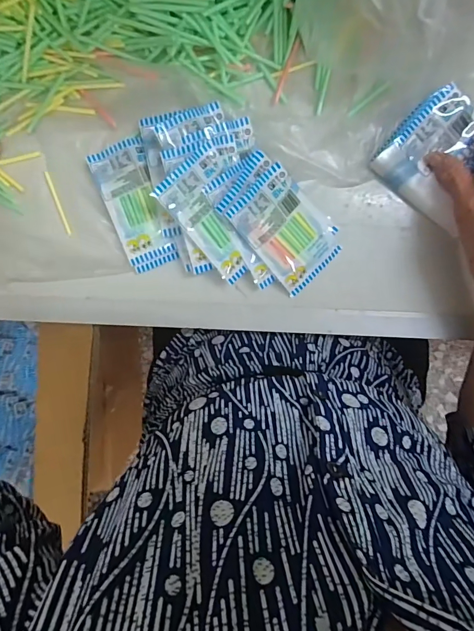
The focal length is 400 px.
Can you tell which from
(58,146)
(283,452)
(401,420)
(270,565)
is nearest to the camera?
(270,565)

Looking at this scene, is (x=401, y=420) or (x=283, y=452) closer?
(x=283, y=452)

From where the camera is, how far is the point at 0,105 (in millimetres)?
369

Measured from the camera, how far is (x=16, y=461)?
708 millimetres

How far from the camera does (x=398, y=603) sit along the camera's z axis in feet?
0.598

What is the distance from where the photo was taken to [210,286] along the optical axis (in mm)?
389

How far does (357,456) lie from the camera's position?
0.948ft

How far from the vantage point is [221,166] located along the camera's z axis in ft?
1.114

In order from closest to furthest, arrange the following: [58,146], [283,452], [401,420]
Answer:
[283,452] < [401,420] < [58,146]

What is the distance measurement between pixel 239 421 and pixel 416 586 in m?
0.151

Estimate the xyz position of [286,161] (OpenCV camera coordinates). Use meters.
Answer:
(0.044, -0.136, 0.356)

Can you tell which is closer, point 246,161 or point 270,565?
point 270,565

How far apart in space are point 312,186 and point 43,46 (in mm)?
266

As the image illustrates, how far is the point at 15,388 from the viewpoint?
71.4 cm

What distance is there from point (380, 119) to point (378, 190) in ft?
0.196

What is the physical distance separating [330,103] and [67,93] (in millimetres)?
237

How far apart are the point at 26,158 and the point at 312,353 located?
1.100 feet

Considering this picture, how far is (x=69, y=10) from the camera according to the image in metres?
0.347

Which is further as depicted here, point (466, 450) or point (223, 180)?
point (466, 450)

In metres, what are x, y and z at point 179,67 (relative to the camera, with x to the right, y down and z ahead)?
(-0.050, -0.215, 0.349)

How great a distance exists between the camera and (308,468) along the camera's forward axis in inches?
10.58

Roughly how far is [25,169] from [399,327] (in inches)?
15.13

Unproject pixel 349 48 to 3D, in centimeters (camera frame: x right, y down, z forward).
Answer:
(9.3, -22.2, 33.3)
